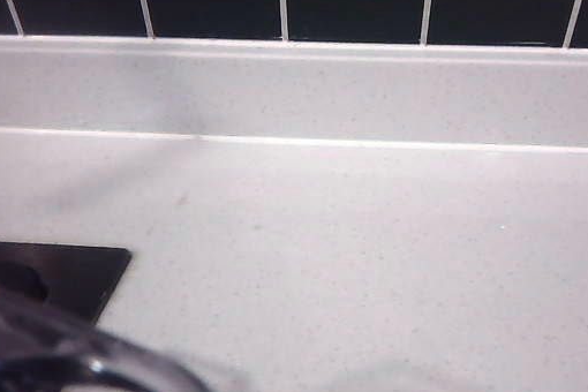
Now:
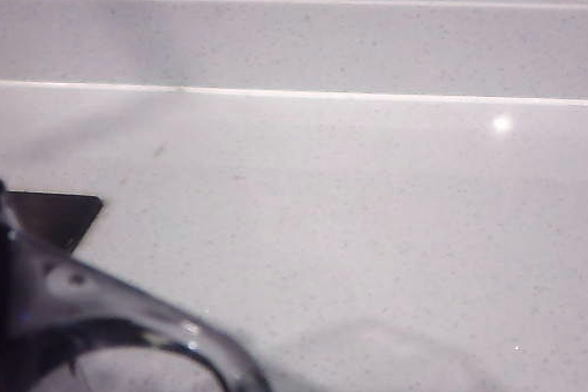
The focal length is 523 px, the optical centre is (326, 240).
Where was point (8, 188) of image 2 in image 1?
[37, 241]
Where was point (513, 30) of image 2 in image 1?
[515, 84]
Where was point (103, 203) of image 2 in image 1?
[131, 255]
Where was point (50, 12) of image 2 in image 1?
[74, 66]
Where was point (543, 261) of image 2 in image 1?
[553, 310]
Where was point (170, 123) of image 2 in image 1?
[190, 172]
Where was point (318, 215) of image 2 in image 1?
[338, 264]
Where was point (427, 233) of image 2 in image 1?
[441, 282]
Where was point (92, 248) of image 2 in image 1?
[124, 301]
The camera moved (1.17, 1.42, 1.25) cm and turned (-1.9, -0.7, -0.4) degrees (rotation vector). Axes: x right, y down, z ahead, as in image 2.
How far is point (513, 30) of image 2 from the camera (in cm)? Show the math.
Same point in image 1: (515, 84)
Lens distortion: small
Without the rotation = (515, 84) rotated by (1.9, 0.7, 0.4) degrees = (525, 66)
Disparity in y = 66 - 30 = 36 px
Pixels from centre = 66 - 240 = -174 px
Depth = (focal length × move down - pixels from centre × move ahead) / disparity = (523 × 1.42 - (-174) × 1.25) / 36 = (742.66 - (-217.5)) / 36 = 960.16 / 36 = 26.7 cm
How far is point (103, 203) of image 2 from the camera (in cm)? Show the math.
Same point in image 1: (131, 255)
Lens distortion: small
Without the rotation = (131, 255) rotated by (1.9, 0.7, 0.4) degrees = (138, 236)
Disparity in x = 138 - 103 = 35 px
Pixels from centre = 138 - 326 = -188 px
Depth = (focal length × move right - pixels from centre × move ahead) / disparity = (523 × 1.17 - (-188) × 1.25) / 35 = (611.91 - (-235)) / 35 = 846.91 / 35 = 24.2 cm
